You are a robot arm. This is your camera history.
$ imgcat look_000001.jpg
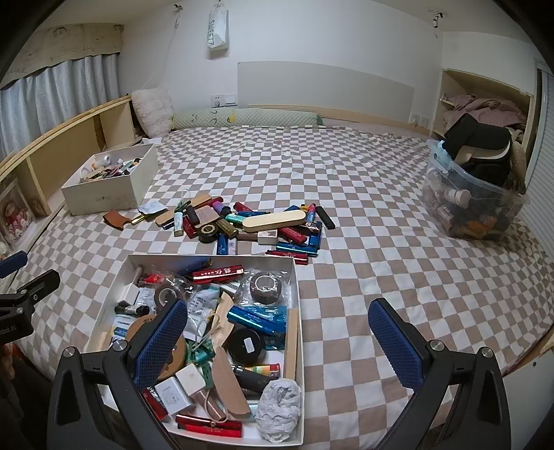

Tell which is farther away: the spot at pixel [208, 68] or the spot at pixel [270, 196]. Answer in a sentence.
Of the spot at pixel [208, 68] and the spot at pixel [270, 196], the more remote from the camera is the spot at pixel [208, 68].

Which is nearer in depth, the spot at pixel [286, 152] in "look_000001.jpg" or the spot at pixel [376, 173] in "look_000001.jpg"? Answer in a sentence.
Of the spot at pixel [376, 173] in "look_000001.jpg" and the spot at pixel [286, 152] in "look_000001.jpg", the one nearer the lens is the spot at pixel [376, 173] in "look_000001.jpg".

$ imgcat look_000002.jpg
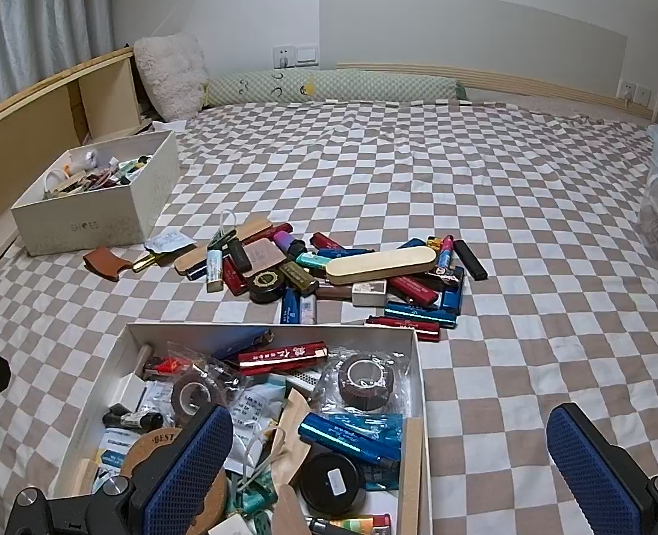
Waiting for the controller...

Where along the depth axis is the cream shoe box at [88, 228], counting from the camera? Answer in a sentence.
The z-distance from the camera to the cream shoe box at [88, 228] is 575 millimetres.

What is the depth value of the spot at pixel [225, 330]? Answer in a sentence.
Judging by eye, the spot at pixel [225, 330] is 356 millimetres from the camera.

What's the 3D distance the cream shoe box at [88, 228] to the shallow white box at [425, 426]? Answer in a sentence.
The distance from the cream shoe box at [88, 228] to the shallow white box at [425, 426] is 639 millimetres.

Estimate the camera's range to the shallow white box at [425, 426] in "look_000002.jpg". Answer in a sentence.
Along the camera's viewing axis, the shallow white box at [425, 426] in "look_000002.jpg" is 245 millimetres out.

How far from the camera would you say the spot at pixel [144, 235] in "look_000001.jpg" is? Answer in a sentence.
The estimated depth of the spot at pixel [144, 235] in "look_000001.jpg" from the camera is 451 millimetres.

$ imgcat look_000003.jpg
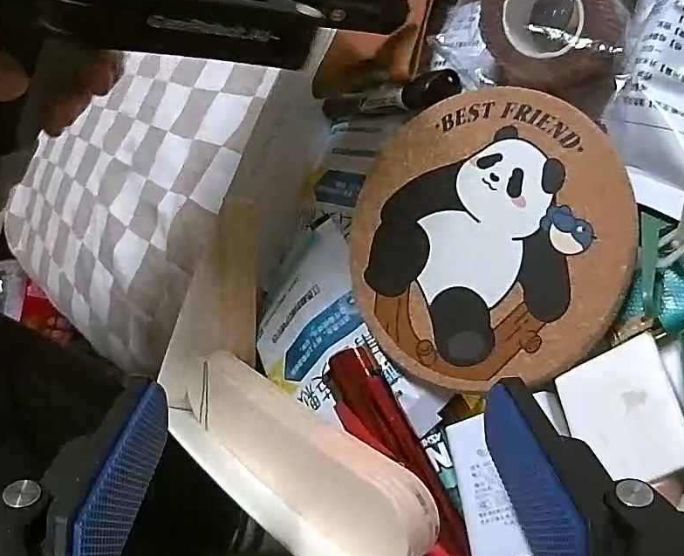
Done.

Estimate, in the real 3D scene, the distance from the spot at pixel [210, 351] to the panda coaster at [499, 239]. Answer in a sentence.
The Euclidean distance from the spot at pixel [210, 351] to the panda coaster at [499, 239] measures 141 millimetres.

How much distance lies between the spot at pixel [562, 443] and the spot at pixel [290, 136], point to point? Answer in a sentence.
distance from the spot at pixel [562, 443] to the spot at pixel [290, 136] is roughly 196 millimetres

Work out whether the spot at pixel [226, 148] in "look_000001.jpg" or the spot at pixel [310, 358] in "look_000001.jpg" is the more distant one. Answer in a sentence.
Checking the spot at pixel [226, 148] in "look_000001.jpg" against the spot at pixel [310, 358] in "look_000001.jpg", the farther from the camera turns out to be the spot at pixel [226, 148] in "look_000001.jpg".

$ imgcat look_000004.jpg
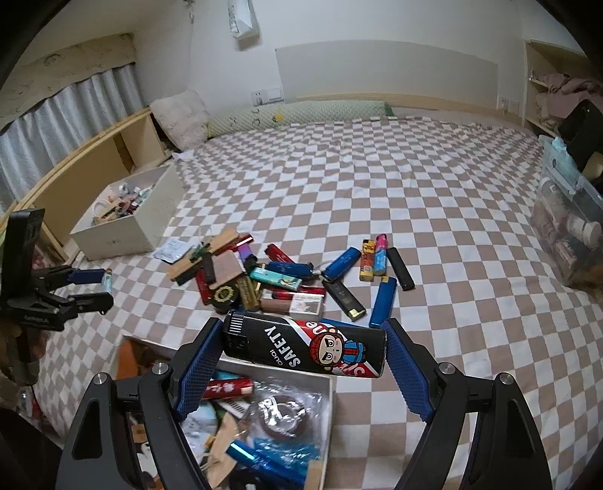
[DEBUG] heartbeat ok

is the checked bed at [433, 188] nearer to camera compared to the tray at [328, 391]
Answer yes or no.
No.

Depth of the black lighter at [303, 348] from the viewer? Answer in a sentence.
The camera is separated from the black lighter at [303, 348] by 101 millimetres.

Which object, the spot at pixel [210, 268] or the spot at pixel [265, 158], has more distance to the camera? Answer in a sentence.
Of the spot at pixel [210, 268] and the spot at pixel [265, 158], the more distant from the viewpoint is the spot at pixel [265, 158].

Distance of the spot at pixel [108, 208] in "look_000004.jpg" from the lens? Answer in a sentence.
The photo places the spot at pixel [108, 208] in "look_000004.jpg" at a depth of 550 millimetres.

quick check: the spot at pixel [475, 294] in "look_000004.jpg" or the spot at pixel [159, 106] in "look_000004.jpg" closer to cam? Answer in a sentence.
When the spot at pixel [475, 294] in "look_000004.jpg" and the spot at pixel [159, 106] in "look_000004.jpg" are compared by distance to the camera, the closer is the spot at pixel [475, 294] in "look_000004.jpg".

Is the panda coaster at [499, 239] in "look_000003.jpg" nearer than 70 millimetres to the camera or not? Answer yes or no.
No.

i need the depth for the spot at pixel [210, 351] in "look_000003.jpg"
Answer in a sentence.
The photo places the spot at pixel [210, 351] in "look_000003.jpg" at a depth of 238 millimetres.

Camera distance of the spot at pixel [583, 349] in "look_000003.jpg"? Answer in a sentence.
The spot at pixel [583, 349] in "look_000003.jpg" sits 137 millimetres from the camera.

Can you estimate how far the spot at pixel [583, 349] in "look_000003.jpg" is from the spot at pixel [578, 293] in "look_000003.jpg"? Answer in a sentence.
Taking depth into account, the spot at pixel [578, 293] in "look_000003.jpg" and the spot at pixel [583, 349] in "look_000003.jpg" are 15 millimetres apart.

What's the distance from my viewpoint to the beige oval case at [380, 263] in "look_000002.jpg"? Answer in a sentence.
Relative to the camera, the beige oval case at [380, 263] in "look_000002.jpg" sits at a depth of 441 millimetres.

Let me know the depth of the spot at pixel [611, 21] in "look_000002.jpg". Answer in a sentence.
The spot at pixel [611, 21] in "look_000002.jpg" is at a depth of 870 millimetres.

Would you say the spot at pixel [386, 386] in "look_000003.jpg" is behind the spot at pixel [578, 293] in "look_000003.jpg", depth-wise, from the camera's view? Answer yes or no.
Yes.

